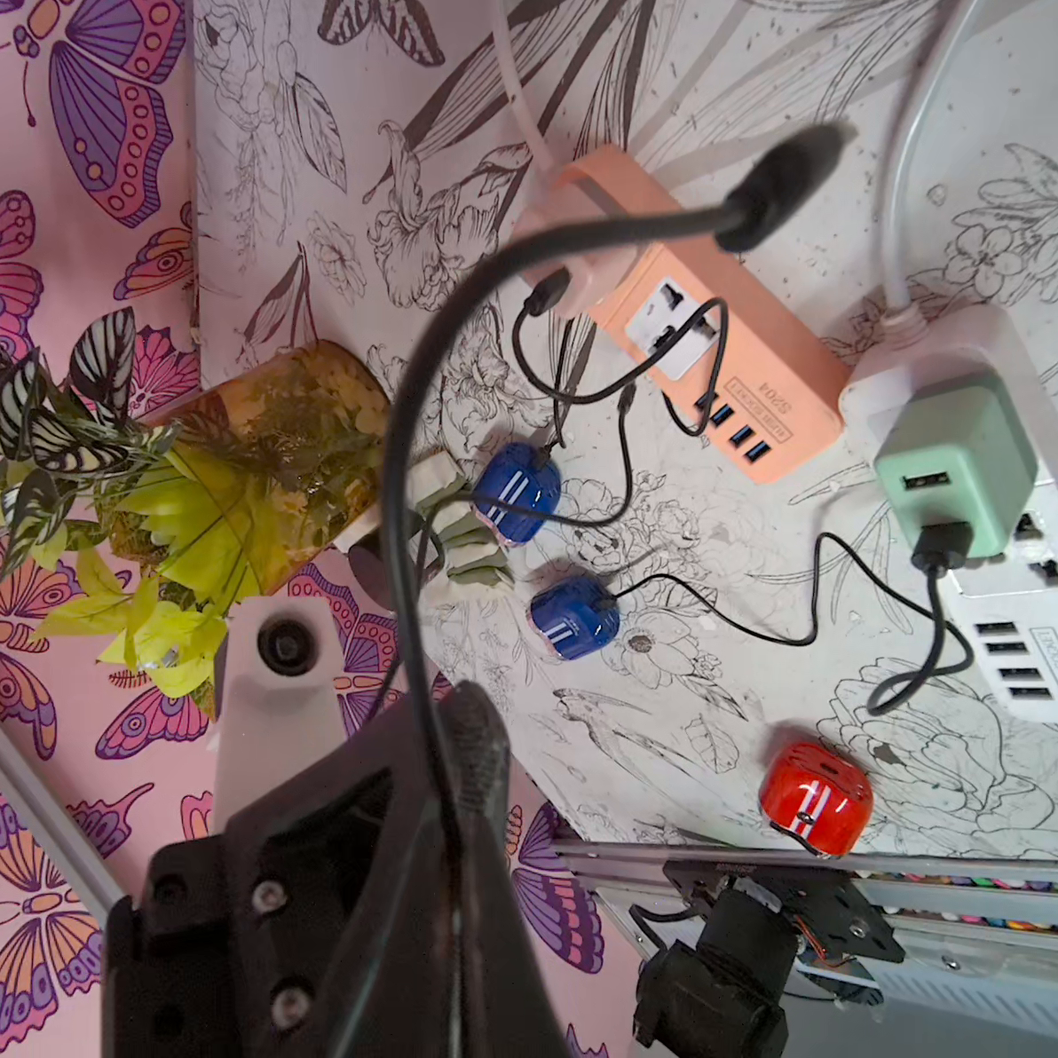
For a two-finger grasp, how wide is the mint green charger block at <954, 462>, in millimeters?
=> roughly 48 millimeters
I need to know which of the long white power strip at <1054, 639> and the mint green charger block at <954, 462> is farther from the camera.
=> I'd go with the long white power strip.
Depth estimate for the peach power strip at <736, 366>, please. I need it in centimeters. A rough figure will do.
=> It's roughly 26 centimeters from the lens.
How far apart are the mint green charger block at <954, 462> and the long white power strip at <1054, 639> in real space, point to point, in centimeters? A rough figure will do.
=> About 11 centimeters.
